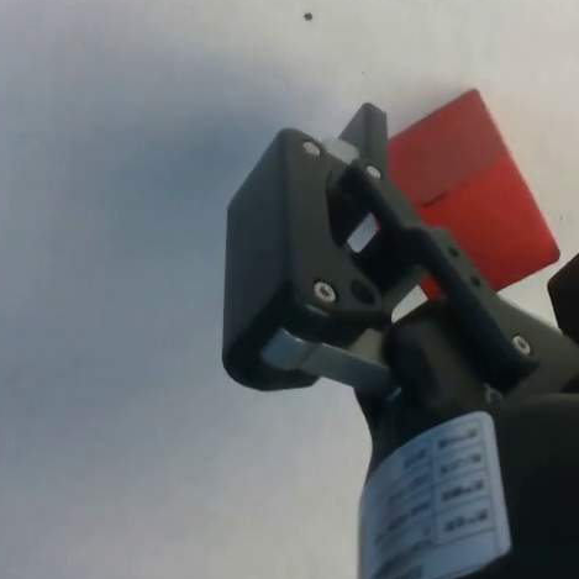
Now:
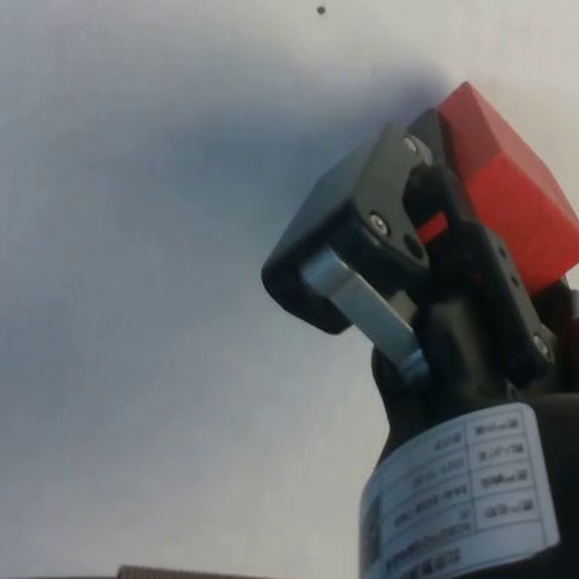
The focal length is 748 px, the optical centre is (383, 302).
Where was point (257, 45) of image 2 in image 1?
[248, 51]
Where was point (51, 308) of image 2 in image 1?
[62, 313]
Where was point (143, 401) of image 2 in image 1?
[156, 403]
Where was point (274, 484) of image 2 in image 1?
[289, 484]
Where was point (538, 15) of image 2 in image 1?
[529, 12]
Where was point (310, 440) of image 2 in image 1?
[322, 440]
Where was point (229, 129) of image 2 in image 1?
[224, 135]
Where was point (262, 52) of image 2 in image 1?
[253, 58]
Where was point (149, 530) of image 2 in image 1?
[169, 529]
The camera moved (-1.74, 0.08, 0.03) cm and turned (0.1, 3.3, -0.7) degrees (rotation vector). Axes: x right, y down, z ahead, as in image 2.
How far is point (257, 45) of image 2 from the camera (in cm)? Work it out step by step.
Same point in image 1: (248, 51)
Lens distortion: small
Corrected for the turn = (248, 51) rotated by (-0.1, -3.3, 0.7) degrees = (206, 48)
Shift in x = 206 − 257 = -51 px
Pixels from centre = 206 − 383 = -177 px
Depth = (focal length × move right − pixels from centre × move ahead) / shift = (748 × (-1.74) − (-177) × 0.03) / (-51) = (-1301.52 − (-5.31)) / (-51) = -1296.21 / (-51) = 25.4 cm
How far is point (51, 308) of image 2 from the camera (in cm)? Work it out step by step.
Same point in image 1: (62, 313)
Lens distortion: small
Corrected for the turn = (62, 313) rotated by (-0.1, -3.3, 0.7) degrees = (10, 310)
Shift in x = 10 − 51 = -41 px
Pixels from centre = 10 − 383 = -373 px
Depth = (focal length × move right − pixels from centre × move ahead) / shift = (748 × (-1.74) − (-373) × 0.03) / (-41) = (-1301.52 − (-11.19)) / (-41) = -1290.33 / (-41) = 31.5 cm
